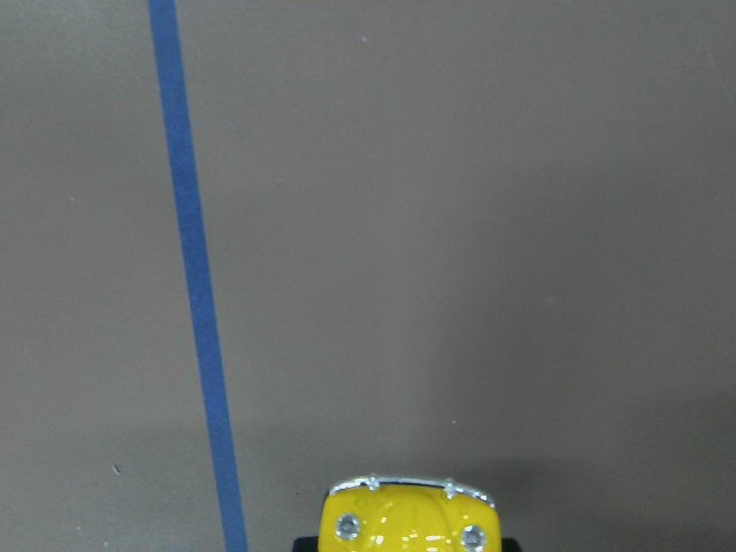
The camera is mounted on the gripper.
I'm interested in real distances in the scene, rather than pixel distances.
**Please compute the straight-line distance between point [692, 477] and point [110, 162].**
About 26.4 centimetres apart.

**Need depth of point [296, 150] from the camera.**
Maybe 20.0 centimetres.

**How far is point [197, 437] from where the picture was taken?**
Roughly 22.9 centimetres from the viewpoint.

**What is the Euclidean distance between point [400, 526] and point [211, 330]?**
That's roughly 12.0 centimetres.

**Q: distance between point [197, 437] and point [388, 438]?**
Roughly 8.2 centimetres in a straight line.

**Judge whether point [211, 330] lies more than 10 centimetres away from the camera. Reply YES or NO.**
YES.

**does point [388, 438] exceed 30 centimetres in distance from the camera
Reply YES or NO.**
NO.

